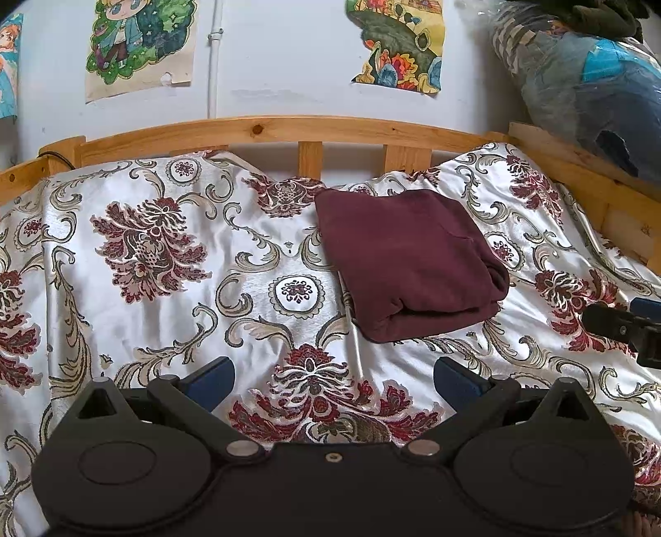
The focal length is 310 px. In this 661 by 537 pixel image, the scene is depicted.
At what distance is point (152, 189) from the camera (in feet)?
1.30

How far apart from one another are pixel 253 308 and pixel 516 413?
0.970 feet

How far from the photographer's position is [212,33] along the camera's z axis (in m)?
0.45

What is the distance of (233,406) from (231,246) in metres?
0.25

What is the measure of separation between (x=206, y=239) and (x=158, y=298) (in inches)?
5.26

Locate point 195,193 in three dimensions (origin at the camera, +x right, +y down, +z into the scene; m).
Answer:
(-0.224, -0.148, 0.451)

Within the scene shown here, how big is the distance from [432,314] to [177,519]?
12.66 inches

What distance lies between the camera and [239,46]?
0.49 meters

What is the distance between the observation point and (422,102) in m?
0.66

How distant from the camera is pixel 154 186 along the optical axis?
40.3cm

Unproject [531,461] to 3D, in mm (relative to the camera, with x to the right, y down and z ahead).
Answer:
(41, 37, 47)

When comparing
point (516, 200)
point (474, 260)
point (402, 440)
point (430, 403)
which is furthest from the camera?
point (516, 200)

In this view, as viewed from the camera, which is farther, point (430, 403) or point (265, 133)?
point (265, 133)

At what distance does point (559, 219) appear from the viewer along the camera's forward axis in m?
0.50

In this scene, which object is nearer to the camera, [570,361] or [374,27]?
[570,361]

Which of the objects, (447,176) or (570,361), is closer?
(570,361)

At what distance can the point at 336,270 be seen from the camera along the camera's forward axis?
409 millimetres

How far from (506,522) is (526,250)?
0.52m

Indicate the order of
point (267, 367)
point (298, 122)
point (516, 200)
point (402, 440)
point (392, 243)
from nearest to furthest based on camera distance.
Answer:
point (402, 440)
point (267, 367)
point (392, 243)
point (516, 200)
point (298, 122)

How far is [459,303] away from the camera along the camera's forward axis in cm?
32.3

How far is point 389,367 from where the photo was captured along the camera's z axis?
28.7 centimetres

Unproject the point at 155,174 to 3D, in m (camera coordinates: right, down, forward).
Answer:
(-0.287, -0.179, 0.418)

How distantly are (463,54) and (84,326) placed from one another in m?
0.96
